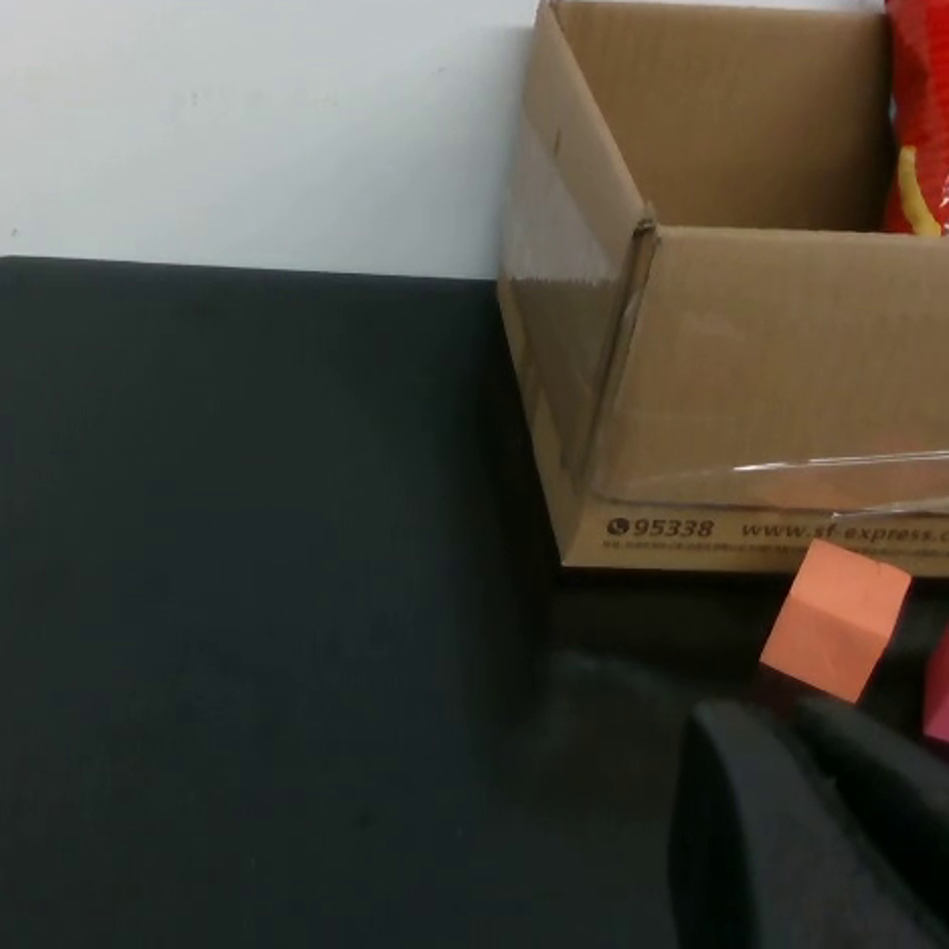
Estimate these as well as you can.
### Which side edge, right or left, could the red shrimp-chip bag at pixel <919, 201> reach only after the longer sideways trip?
left

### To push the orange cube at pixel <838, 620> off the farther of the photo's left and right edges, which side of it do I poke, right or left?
right

